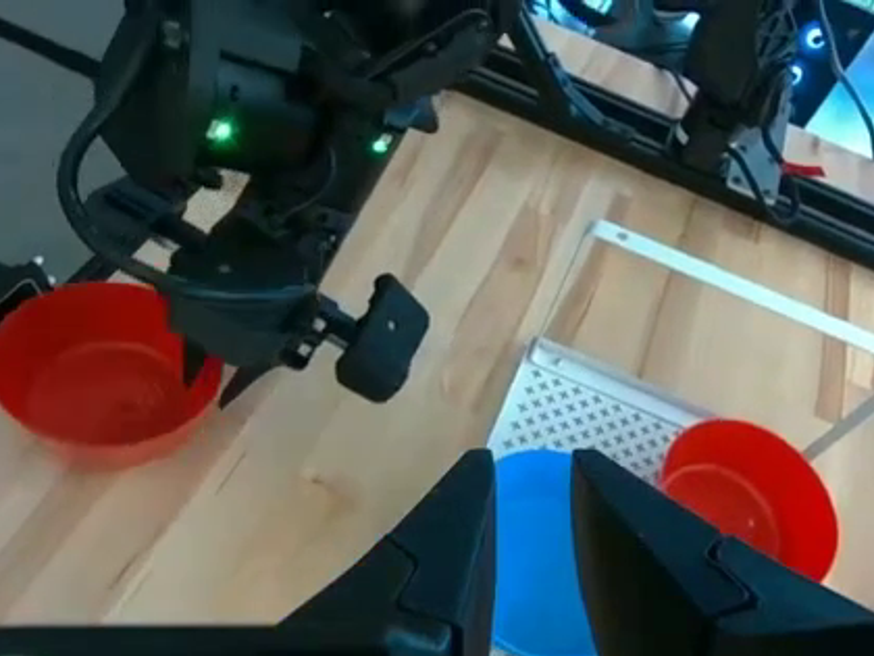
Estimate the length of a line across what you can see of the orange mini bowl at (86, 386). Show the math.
Actual size ~ 12.0 cm
Edges: (30, 300), (177, 447)
Size in the image = sqrt((177 - 30)**2 + (447 - 300)**2) = 208 px
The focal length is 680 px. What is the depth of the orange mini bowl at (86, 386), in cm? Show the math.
Distance = focal length * actual size / size in the image = 680 * 12.0 / 208 = 39.2 cm
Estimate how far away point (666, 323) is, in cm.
55.5
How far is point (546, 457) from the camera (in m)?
0.405
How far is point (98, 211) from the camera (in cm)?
32.8
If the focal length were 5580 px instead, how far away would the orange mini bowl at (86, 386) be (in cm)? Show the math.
Distance = focal length * actual size / size in the image = 5580 * 12.0 / 208 = 321.9 cm
